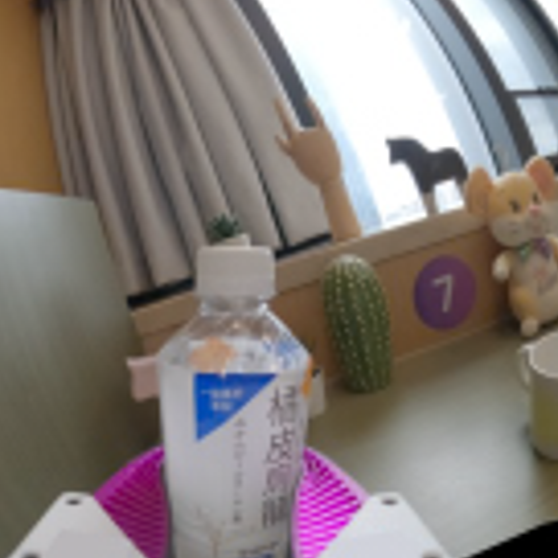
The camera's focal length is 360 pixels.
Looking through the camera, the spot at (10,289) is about 29.3 centimeters away.
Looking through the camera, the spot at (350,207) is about 62.6 centimeters away.
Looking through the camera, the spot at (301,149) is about 61.6 centimeters away.
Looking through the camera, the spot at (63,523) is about 6.8 centimeters away.
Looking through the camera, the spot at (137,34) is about 78.2 centimeters away.
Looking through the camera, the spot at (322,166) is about 61.4 centimeters away.
